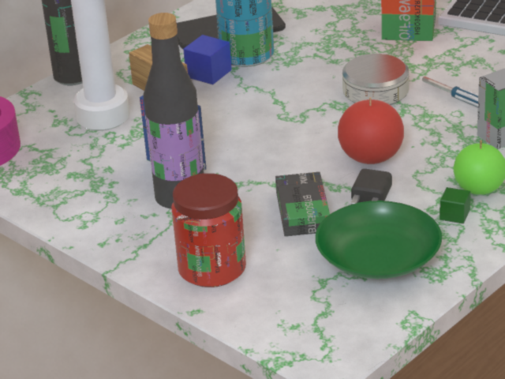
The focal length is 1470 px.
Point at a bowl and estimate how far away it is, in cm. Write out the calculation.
Position in the image: (378, 238)
Edges: (315, 239), (441, 239)
Apparent size = 441 − 315 = 126 px
Physical size ≈ 13.6 cm
Depth = focal length × physical size / apparent size = 1470 × 13.6 / 126 = 158.7 cm
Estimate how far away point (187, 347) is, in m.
2.544
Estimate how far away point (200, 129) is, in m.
1.731
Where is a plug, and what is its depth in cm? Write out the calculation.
Position in the image: (371, 185)
Edges: (353, 186), (390, 188)
Apparent size = √((390 − 353)² + (188 − 186)²) = 37 px
Physical size ≈ 4.3 cm
Depth = focal length × physical size / apparent size = 1470 × 4.3 / 37 = 170.8 cm
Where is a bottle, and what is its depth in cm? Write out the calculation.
Position in the image: (170, 113)
Edges: (145, 113), (197, 107)
Apparent size = √((197 − 145)² + (113 − 107)²) = 52 px
Physical size ≈ 5.8 cm
Depth = focal length × physical size / apparent size = 1470 × 5.8 / 52 = 164.0 cm
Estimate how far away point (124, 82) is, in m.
1.954
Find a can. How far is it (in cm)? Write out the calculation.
Position in the image: (375, 78)
Edges: (342, 79), (408, 79)
Apparent size = 408 − 342 = 66 px
Physical size ≈ 8.3 cm
Depth = focal length × physical size / apparent size = 1470 × 8.3 / 66 = 184.9 cm
